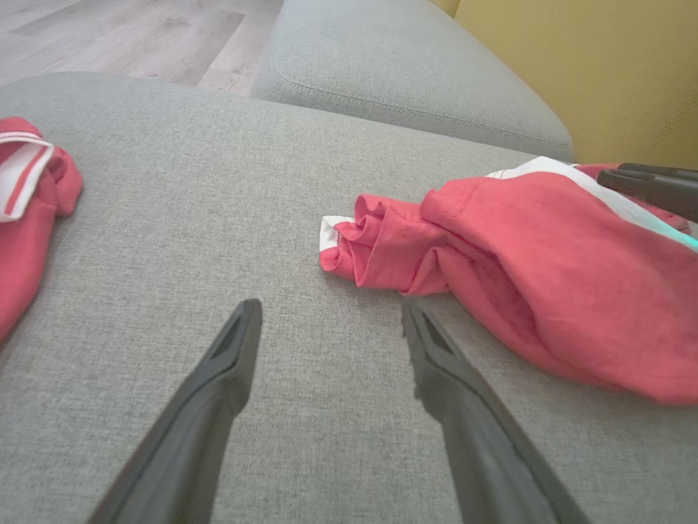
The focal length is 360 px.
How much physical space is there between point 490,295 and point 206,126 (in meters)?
0.249

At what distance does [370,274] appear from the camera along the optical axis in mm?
175

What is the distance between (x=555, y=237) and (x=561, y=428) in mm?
99

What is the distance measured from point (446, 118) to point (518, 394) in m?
0.489

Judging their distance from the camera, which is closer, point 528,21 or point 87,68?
point 528,21

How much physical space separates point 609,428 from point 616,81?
684 millimetres

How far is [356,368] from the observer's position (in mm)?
163

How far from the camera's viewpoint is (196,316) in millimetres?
161

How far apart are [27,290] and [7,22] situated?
1852mm

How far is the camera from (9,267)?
0.469ft

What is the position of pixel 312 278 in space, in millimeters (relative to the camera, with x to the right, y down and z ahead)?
(-20, 9, 192)

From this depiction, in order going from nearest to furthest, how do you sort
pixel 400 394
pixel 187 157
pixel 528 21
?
pixel 400 394 → pixel 187 157 → pixel 528 21

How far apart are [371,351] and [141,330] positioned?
0.345 feet

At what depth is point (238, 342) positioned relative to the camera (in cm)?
8.3

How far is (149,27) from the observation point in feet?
4.972

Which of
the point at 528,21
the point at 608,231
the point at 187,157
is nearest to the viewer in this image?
the point at 608,231

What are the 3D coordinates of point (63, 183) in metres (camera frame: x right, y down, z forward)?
(-0.158, -0.044, 0.187)

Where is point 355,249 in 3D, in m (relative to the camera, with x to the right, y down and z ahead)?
(0.003, -0.006, 0.183)

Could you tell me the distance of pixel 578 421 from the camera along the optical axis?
172 mm

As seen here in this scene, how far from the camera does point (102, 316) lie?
151 millimetres

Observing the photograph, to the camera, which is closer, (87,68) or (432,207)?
(432,207)

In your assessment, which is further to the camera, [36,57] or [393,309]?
[36,57]

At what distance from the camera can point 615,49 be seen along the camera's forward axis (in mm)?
636
